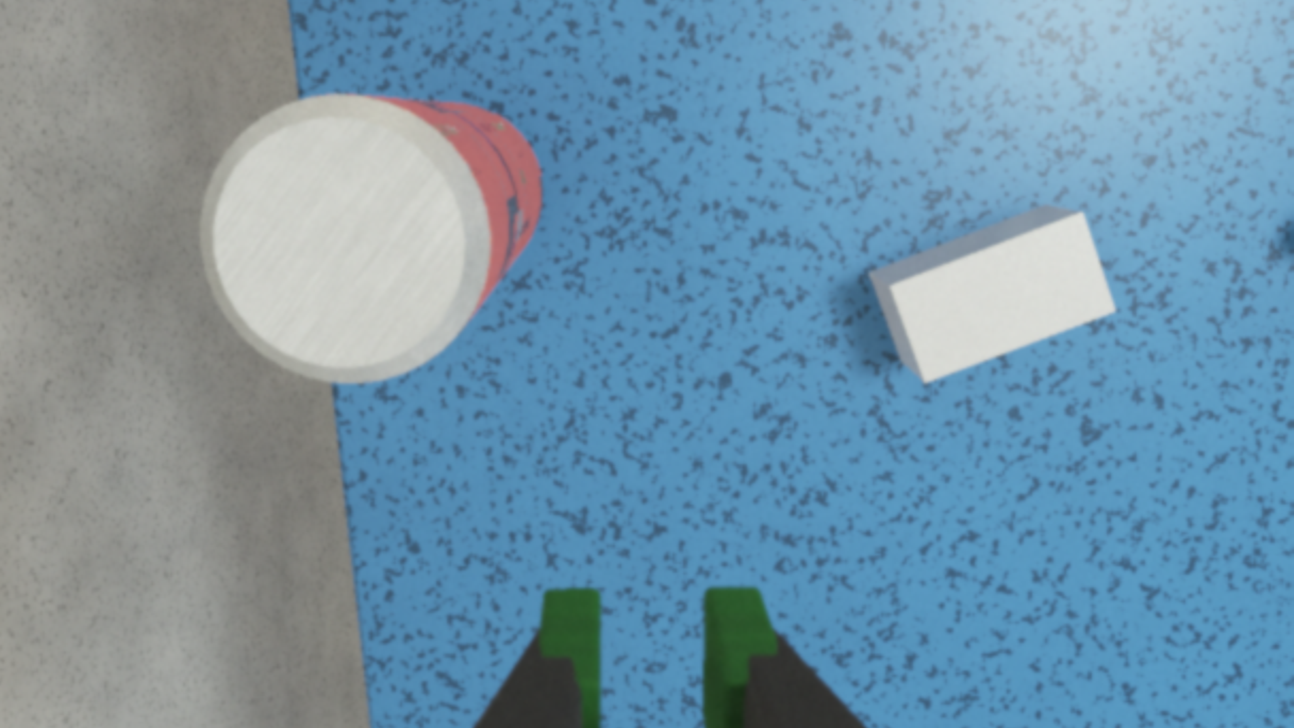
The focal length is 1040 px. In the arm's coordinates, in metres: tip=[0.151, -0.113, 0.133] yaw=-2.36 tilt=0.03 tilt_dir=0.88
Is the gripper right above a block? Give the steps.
Block: at (992, 290)
Going straight down, the gripper lands at: (635, 336)
Error right in the picture ≈ 0.101 m
Error up in the picture ≈ 0.018 m
Picture right, in the arm's axes = (cos(yaw), sin(yaw)) = (cos(-2.36), sin(-2.36)) = (-0.710, -0.704)
Picture up, in the arm's axes = (-sin(yaw), cos(yaw)) = (0.704, -0.710)
Move = error right * picture right + error up * picture up = 0.101 * (-0.710, -0.704) + 0.018 * (0.704, -0.710) = (-0.059, -0.084) m
Goal = tip + move = (0.151, -0.113) + (-0.059, -0.084) = (0.092, -0.197) m
Length of the move = sqrt((-0.059)^2 + (-0.084)^2) = 0.103 m
Lined up (within 0.02 m)? 0.103 >= 0.02, so no
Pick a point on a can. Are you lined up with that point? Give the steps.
Can: at (365, 230)
Going straight down, the gripper lands at: (635, 336)
Error right in the picture ≈ -0.050 m
Error up in the picture ≈ 0.048 m
Picture right, in the arm's axes = (cos(yaw), sin(yaw)) = (cos(-2.36), sin(-2.36)) = (-0.710, -0.704)
Picture up, in the arm's axes = (-sin(yaw), cos(yaw)) = (0.704, -0.710)
Move = error right * picture right + error up * picture up = -0.050 * (-0.710, -0.704) + 0.048 * (0.704, -0.710) = (0.069, 0.001) m
Goal = tip + move = (0.151, -0.113) + (0.069, 0.001) = (0.220, -0.112) m
Length of the move = sqrt(0.069^2 + 0.001^2) = 0.069 m
Lined up (within 0.02 m)? 0.069 >= 0.02, so no
